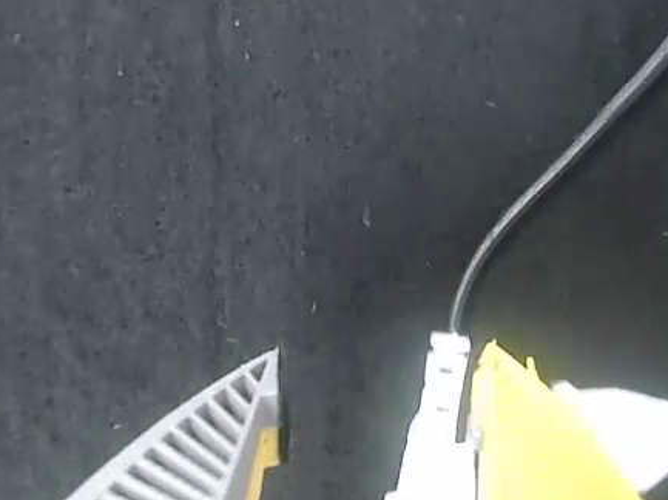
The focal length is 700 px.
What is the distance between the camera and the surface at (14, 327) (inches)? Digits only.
5.7
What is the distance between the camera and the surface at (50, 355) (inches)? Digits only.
5.6
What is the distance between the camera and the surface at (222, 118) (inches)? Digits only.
5.2
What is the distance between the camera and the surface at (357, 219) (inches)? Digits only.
5.2
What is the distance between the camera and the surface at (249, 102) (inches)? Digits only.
5.1
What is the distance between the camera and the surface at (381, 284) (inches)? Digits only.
5.2
